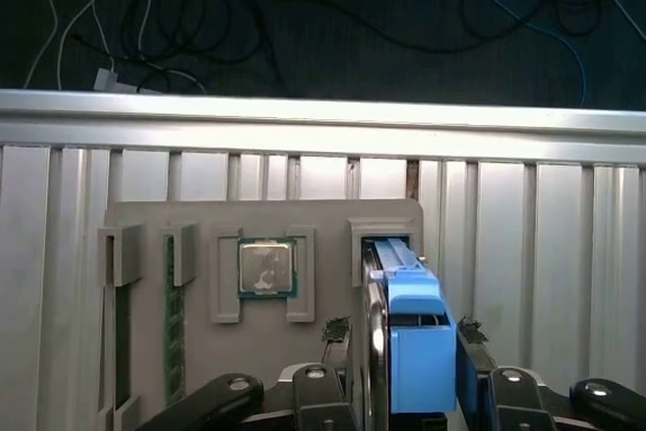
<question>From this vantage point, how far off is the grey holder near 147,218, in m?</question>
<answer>0.286m</answer>
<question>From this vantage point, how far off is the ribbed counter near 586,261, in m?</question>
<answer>0.300m</answer>
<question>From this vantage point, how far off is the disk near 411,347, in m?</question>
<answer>0.137m</answer>
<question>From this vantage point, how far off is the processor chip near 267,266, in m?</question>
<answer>0.275m</answer>
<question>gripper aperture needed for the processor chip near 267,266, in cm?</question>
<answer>3.5cm</answer>
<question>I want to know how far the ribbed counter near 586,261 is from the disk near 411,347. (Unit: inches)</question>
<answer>8.4in</answer>
